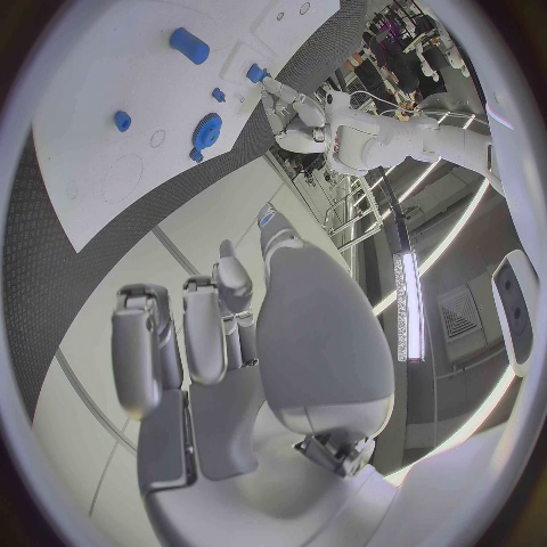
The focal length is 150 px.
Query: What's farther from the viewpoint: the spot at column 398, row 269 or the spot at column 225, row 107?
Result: the spot at column 398, row 269
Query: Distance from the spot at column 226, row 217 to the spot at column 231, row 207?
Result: 0.074 metres
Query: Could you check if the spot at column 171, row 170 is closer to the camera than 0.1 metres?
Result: no
